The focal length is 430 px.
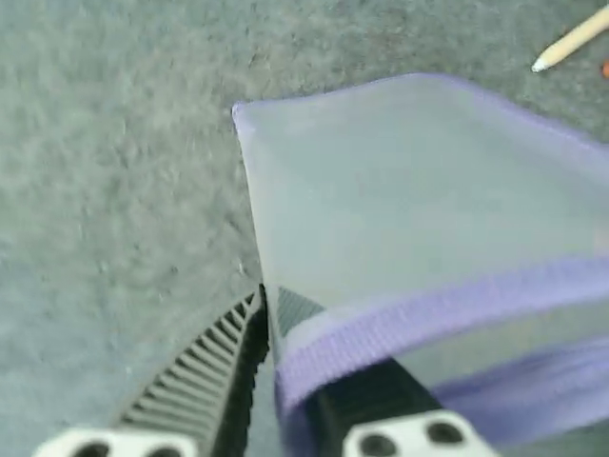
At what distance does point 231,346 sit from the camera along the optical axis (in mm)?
102

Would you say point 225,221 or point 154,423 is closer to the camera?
point 154,423

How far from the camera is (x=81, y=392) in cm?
26.0

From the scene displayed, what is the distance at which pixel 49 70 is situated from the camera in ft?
0.903

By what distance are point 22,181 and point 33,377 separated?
12.0cm

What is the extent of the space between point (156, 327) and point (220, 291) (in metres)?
0.044

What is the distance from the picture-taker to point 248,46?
10.93 inches

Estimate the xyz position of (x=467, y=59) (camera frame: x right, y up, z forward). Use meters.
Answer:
(0.106, 0.109, 0.278)

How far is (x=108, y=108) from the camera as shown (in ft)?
0.897

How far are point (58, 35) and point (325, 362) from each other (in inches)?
11.48

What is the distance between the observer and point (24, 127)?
0.893ft

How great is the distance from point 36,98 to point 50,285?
4.67 inches

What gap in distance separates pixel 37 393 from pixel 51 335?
0.116 ft

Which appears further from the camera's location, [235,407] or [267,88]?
[267,88]

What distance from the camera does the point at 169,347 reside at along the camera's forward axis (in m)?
0.263

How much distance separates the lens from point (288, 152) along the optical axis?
0.756 ft

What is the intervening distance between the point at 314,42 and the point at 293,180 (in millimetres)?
112

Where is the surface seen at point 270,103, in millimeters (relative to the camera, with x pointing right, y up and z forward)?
(-21, 80, 274)

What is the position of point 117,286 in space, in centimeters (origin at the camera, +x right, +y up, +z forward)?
(-11.4, -3.5, 26.5)

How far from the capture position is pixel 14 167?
10.62 inches

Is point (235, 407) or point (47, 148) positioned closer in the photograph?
point (235, 407)
